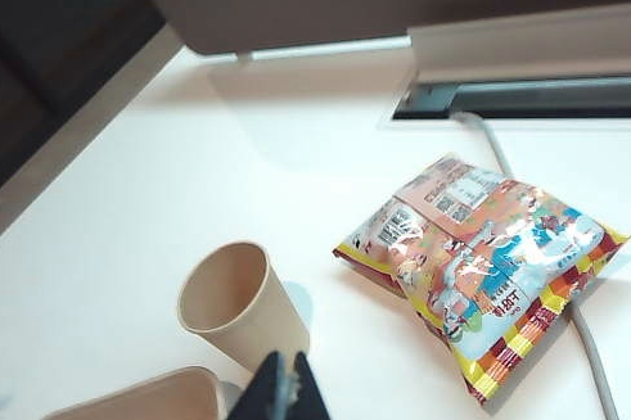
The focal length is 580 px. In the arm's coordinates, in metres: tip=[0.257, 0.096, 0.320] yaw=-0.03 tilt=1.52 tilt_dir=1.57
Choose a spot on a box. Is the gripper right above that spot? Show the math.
Box: at (144, 412)
Going straight down, the gripper lands: below the image
Gap right in the image ≈ -0.274 m
Gap up in the image ≈ 0.190 m
Image right, in the arm's axes = (cos(yaw), sin(yaw)) = (cos(-0.03), sin(-0.03)) = (1.000, -0.030)
Image up, in the arm's axes = (-sin(yaw), cos(yaw)) = (0.030, 1.000)
Move = gap right × image right + gap up × image up = -0.274 × (1.000, -0.030) + 0.190 × (0.030, 1.000) = (-0.268, 0.198) m
Target = tip + move = (0.257, 0.096) + (-0.268, 0.198) = (-0.011, 0.294) m
Length of the move = √((-0.268)² + 0.198²) = 0.333 m
Lined up (within 0.02 m)? 0.333 ≥ 0.02, so no
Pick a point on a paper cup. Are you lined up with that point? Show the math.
Paper cup: at (229, 299)
Going straight down, the gripper lands: below the image
Gap right in the image ≈ -0.189 m
Gap up in the image ≈ 0.243 m
Image right, in the arm's axes = (cos(yaw), sin(yaw)) = (cos(-0.03), sin(-0.03)) = (1.000, -0.030)
Image up, in the arm's axes = (-sin(yaw), cos(yaw)) = (0.030, 1.000)
Move = gap right × image right + gap up × image up = -0.189 × (1.000, -0.030) + 0.243 × (0.030, 1.000) = (-0.182, 0.249) m
Target = tip + move = (0.257, 0.096) + (-0.182, 0.249) = (0.075, 0.345) m
Length of the move = √((-0.182)² + 0.249²) = 0.308 m
Lined up (within 0.02 m)? 0.308 ≥ 0.02, so no
